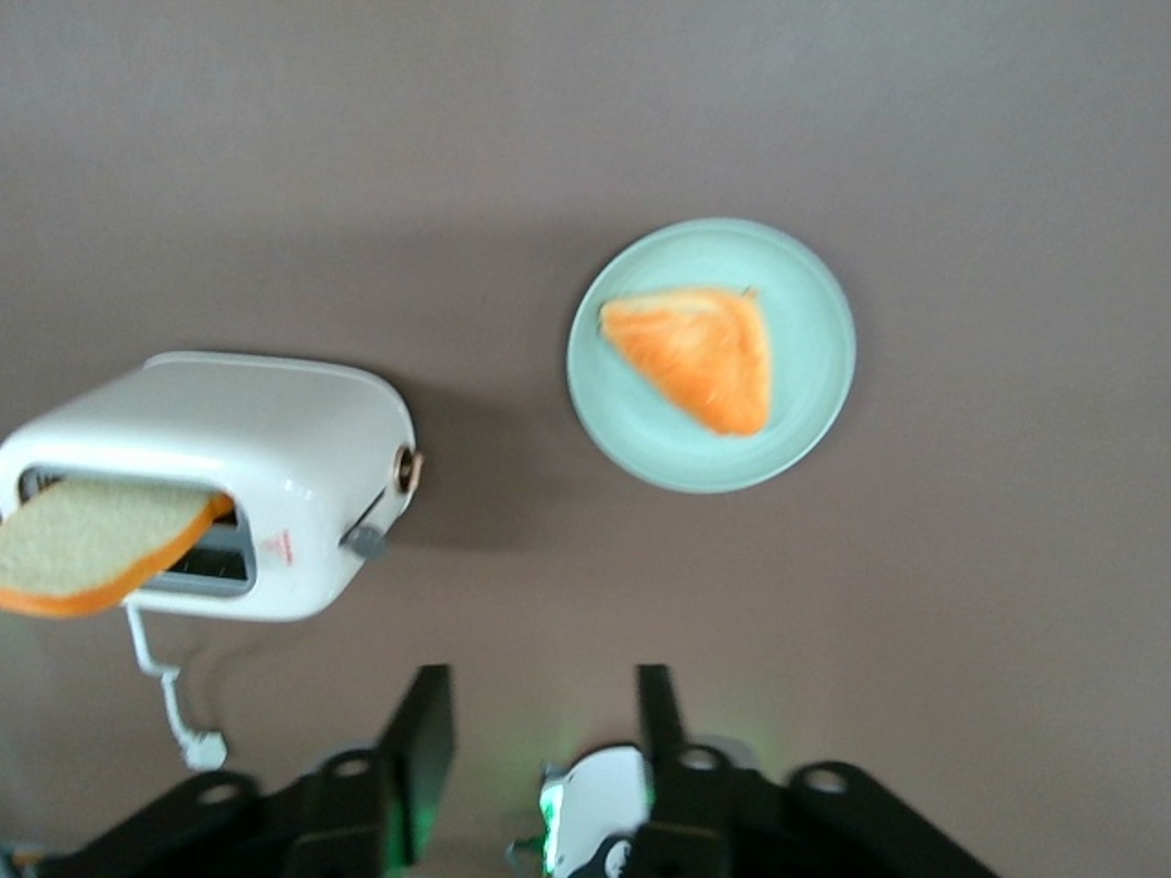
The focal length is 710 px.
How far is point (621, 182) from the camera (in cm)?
47.8
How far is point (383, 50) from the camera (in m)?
0.46
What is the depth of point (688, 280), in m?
0.49
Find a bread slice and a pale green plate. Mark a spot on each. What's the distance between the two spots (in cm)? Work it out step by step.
Bread slice: at (698, 339), depth ≈ 47.4 cm
Pale green plate: at (644, 434), depth ≈ 54.3 cm
Gap across the image ≈ 7.0 cm
Depth gap = 54.3 − 47.4 = 6.9 cm
Straight-line distance = √(gap across the image² + depth gap²) = √(7.0² + 6.9²) = 9.8 cm
